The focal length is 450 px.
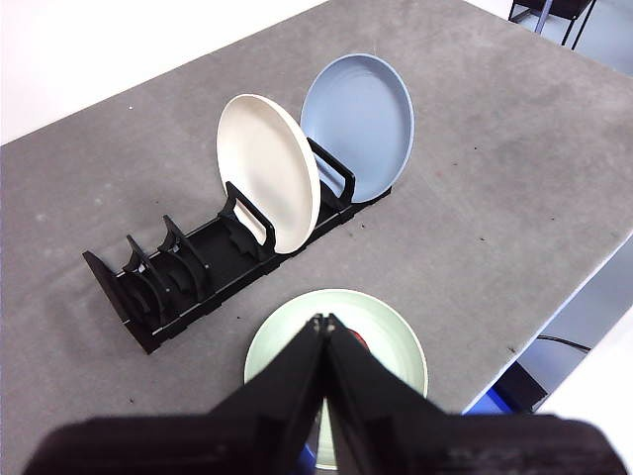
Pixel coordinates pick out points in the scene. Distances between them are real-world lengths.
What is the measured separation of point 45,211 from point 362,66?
50.4cm

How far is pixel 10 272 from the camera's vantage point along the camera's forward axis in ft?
1.99

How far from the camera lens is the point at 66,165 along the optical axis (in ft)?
2.37

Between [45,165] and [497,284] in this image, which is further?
[45,165]

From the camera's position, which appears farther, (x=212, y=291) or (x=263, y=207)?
(x=263, y=207)

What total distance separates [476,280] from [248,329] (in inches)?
11.81

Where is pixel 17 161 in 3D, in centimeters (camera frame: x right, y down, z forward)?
(-49.7, -12.4, 73.1)

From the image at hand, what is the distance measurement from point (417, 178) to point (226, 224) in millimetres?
299

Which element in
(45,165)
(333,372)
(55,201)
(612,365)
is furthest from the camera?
(45,165)

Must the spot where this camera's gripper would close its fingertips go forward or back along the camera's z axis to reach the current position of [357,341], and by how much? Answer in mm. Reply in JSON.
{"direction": "back", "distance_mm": 24}

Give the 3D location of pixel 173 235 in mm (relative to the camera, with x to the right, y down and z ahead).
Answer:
(-194, -4, 579)

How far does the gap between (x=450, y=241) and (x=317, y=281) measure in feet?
0.64

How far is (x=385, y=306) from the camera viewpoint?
540 millimetres

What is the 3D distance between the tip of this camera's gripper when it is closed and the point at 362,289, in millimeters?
457

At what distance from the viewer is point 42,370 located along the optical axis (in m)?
0.53

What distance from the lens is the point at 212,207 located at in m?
0.67

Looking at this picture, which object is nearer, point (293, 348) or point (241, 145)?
point (293, 348)

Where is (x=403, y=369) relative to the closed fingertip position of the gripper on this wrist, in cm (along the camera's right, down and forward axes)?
(9.1, 12.4, 38.5)

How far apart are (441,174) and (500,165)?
9.7 cm

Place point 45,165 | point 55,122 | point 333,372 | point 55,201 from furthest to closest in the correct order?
point 55,122
point 45,165
point 55,201
point 333,372

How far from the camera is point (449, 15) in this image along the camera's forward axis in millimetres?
980

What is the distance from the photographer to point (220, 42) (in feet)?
3.00

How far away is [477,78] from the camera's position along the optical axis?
844mm

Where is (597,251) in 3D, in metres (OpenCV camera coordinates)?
(0.372, 0.019, 0.613)

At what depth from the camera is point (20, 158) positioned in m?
0.73

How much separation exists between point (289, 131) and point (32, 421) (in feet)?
1.39

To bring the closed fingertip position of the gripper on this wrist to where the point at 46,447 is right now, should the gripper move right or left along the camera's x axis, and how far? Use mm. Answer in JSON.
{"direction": "left", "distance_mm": 33}
